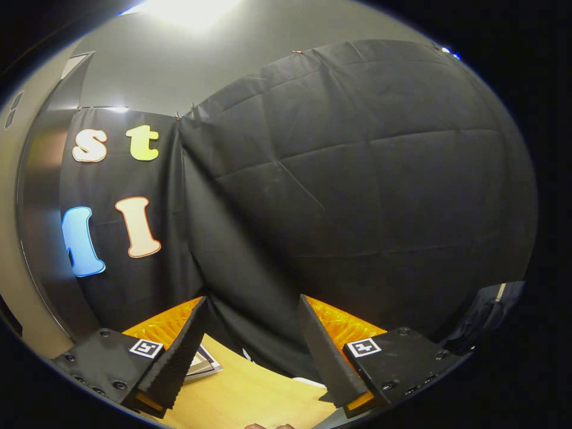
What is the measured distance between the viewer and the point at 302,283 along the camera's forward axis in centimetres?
67.4

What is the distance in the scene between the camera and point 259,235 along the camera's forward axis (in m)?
0.735

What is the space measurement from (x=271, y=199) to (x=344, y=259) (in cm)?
35.2

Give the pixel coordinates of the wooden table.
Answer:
(252, 399)

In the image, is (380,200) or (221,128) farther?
(221,128)

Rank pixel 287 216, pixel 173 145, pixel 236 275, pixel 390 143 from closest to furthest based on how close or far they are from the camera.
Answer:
pixel 390 143 → pixel 287 216 → pixel 236 275 → pixel 173 145

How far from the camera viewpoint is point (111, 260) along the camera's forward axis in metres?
0.510

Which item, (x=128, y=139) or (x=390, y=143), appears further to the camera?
(x=128, y=139)

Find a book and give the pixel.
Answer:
[200,364]

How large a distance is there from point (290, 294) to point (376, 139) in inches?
27.60

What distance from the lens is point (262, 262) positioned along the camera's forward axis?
73.4 cm

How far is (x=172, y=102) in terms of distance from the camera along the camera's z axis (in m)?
0.964

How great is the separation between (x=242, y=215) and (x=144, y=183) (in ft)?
1.871

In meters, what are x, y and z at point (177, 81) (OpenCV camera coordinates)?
(-0.654, -1.026, 0.809)

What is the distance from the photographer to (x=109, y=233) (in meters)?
0.532

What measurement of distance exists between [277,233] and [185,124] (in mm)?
1011

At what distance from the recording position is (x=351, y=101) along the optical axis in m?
0.525

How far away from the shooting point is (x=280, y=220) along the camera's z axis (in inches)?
26.73

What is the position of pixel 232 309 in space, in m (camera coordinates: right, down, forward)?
(-0.256, 0.552, 0.824)
